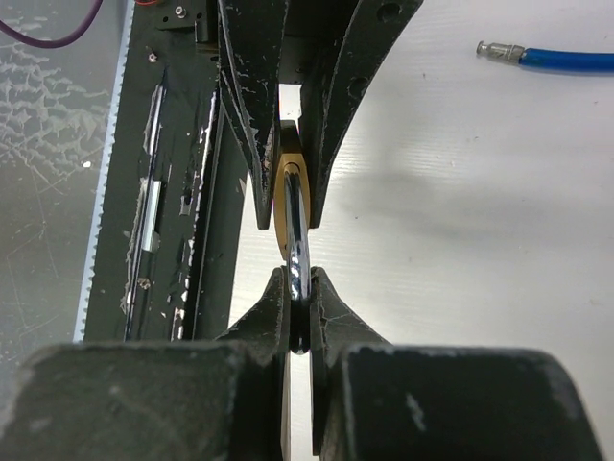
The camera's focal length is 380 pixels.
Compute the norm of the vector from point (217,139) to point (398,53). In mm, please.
roughly 183 mm
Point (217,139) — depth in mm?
roughly 366 mm
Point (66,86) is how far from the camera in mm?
roughly 420 mm
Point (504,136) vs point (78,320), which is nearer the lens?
point (504,136)
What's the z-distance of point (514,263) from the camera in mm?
roughly 271 mm
